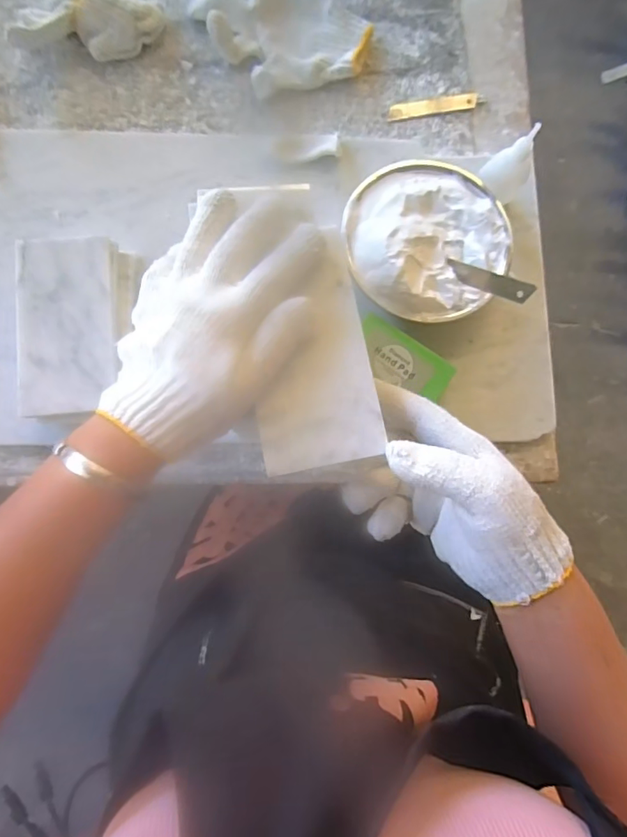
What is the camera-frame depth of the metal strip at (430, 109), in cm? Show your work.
Opposite edges: (388, 114), (482, 99)
Real size across the line of sight ≈ 9.7 cm
Size in the image = √((482 - 388)² + (114 - 99)²) = 95 px
Focal length ≈ 490 px
Depth = focal length × real size / size in the image = 490 × 9.7 / 95 = 50.0 cm
